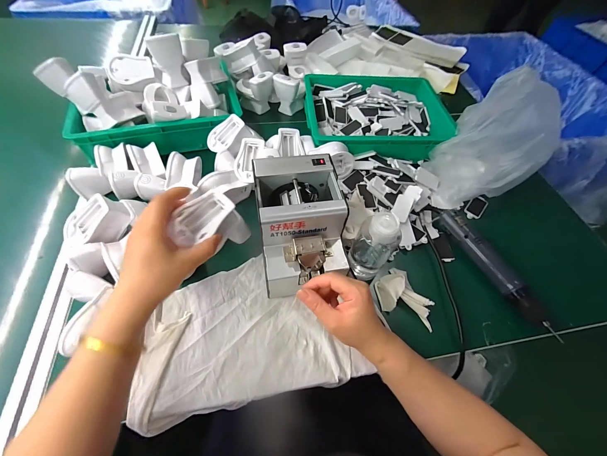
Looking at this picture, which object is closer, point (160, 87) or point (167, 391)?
point (167, 391)

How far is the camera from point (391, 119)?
2.209 feet

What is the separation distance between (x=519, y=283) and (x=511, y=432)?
0.225 metres

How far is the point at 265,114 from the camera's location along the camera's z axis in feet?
2.347

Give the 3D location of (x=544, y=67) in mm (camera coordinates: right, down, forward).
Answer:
(926, -617, 1009)

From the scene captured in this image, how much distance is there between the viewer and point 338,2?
1.448 metres

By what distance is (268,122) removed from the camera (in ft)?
2.376

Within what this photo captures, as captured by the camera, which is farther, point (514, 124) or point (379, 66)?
point (379, 66)

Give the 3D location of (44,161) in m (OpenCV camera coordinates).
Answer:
(-1.317, -0.338, 1.334)

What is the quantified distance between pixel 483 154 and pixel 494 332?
13.28 inches

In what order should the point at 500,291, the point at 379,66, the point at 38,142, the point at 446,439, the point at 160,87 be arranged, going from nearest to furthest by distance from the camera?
the point at 446,439
the point at 500,291
the point at 160,87
the point at 379,66
the point at 38,142

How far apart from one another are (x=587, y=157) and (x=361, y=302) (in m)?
0.879

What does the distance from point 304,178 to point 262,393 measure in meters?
0.321

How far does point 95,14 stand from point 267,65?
79.3cm

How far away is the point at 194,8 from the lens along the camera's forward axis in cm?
126.3

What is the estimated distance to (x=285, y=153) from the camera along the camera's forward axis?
0.555 metres

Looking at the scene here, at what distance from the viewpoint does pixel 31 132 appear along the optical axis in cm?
127.4

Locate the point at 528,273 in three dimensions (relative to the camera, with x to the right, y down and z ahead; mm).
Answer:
(619, 126, 722)

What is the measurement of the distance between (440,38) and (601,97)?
0.583 meters

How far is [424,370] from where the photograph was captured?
0.342 meters

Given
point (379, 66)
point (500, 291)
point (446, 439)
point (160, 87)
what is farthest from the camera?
point (379, 66)

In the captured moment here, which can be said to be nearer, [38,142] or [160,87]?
[160,87]

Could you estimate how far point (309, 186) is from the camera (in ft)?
1.445
